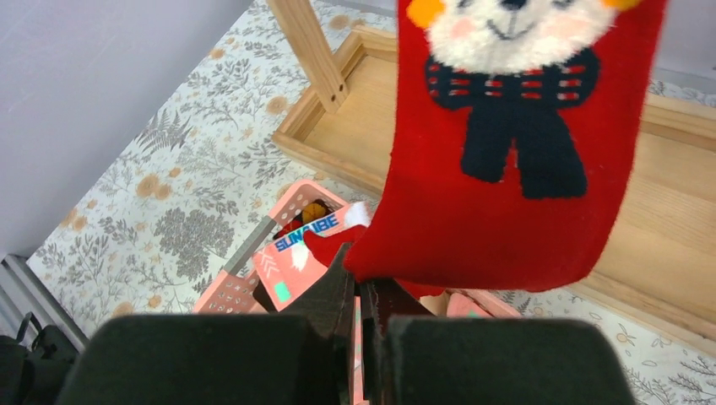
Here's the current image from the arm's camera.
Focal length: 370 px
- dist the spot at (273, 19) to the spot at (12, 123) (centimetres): 47.8
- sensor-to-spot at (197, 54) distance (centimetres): 77.9
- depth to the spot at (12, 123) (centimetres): 58.2
